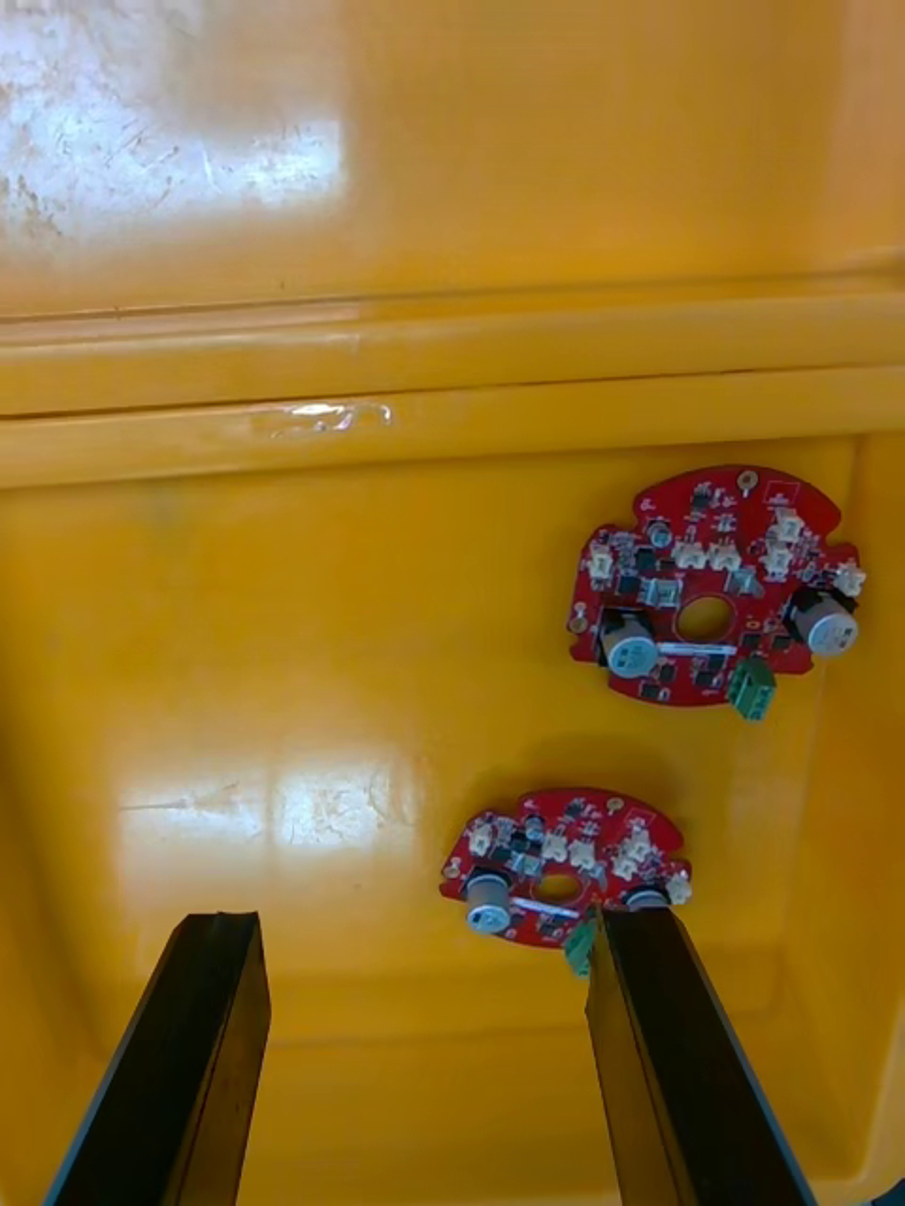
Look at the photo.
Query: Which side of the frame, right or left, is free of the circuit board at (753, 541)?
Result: left
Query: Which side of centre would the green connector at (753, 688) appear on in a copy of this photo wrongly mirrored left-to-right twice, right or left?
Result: right
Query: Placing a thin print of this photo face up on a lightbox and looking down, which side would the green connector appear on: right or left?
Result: right
